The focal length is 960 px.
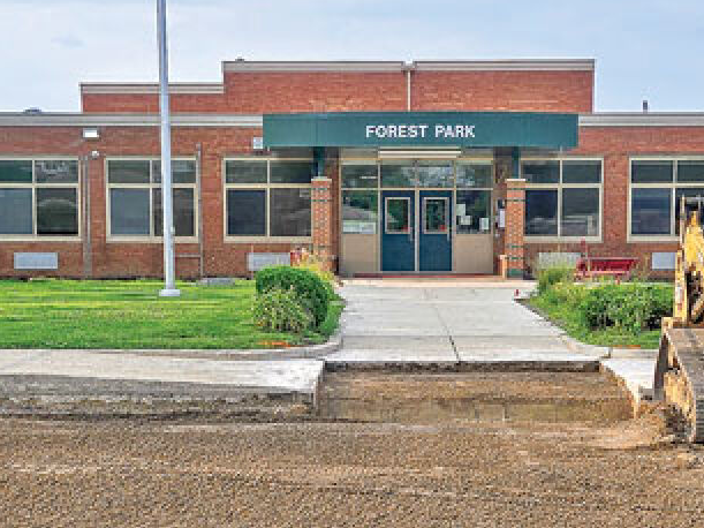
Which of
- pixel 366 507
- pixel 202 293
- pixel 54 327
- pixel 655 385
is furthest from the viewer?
pixel 202 293

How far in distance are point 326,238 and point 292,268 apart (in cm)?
1002

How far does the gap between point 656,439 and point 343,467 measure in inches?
116

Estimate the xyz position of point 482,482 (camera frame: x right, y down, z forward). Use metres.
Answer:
(0.96, 1.60, 6.99)

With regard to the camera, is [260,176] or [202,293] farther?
[260,176]

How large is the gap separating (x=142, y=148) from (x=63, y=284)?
449cm

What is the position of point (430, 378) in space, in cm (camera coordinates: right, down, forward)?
(98, 143, 1191)

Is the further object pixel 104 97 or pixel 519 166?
pixel 104 97

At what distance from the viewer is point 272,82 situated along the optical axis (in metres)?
34.2

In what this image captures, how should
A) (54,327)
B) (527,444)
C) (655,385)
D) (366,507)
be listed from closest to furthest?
(366,507) → (527,444) → (655,385) → (54,327)

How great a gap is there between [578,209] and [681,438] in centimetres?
1805

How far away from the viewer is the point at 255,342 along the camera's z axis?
12766 millimetres

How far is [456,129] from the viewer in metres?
24.1

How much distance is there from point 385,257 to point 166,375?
1619 centimetres

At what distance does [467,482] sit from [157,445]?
9.25 feet

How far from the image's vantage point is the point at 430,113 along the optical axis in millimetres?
24337

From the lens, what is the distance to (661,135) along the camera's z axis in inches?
1003

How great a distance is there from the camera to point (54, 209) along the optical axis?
2630cm

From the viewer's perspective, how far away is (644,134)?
83.8 ft

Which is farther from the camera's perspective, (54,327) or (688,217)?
(54,327)

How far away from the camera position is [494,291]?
2202 cm

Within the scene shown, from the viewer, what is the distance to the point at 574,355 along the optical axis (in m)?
12.8

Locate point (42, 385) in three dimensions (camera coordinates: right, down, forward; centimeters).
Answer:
(-325, 128, 1020)
